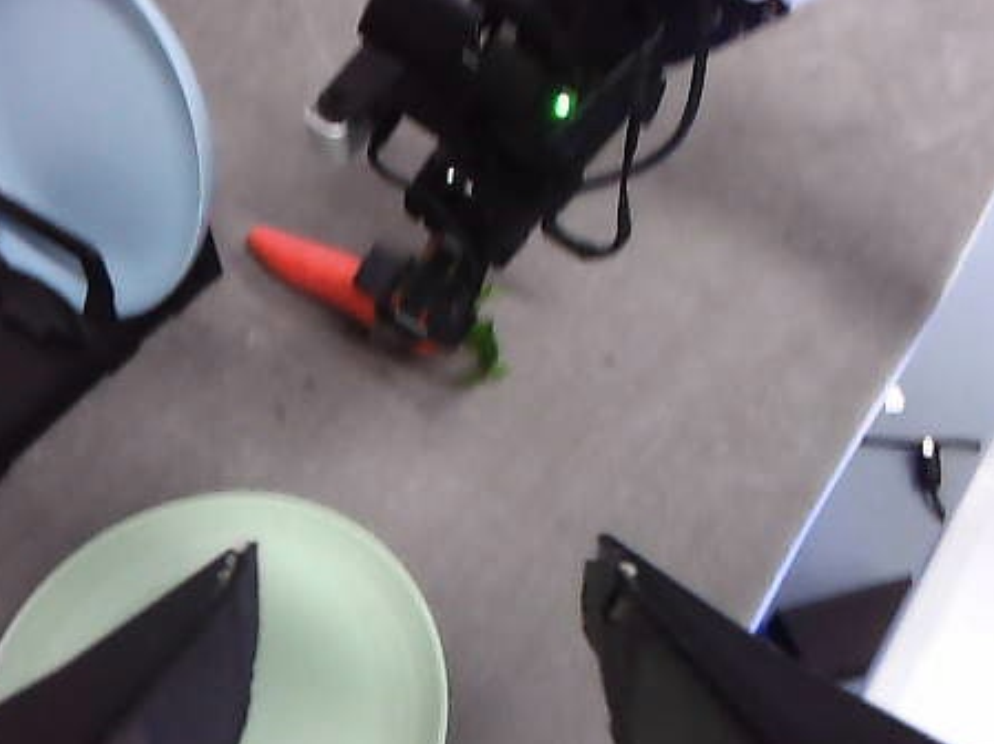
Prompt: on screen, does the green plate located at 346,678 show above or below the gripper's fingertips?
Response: below

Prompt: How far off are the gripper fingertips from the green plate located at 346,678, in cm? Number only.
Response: 34.1

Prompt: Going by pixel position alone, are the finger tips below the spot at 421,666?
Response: no

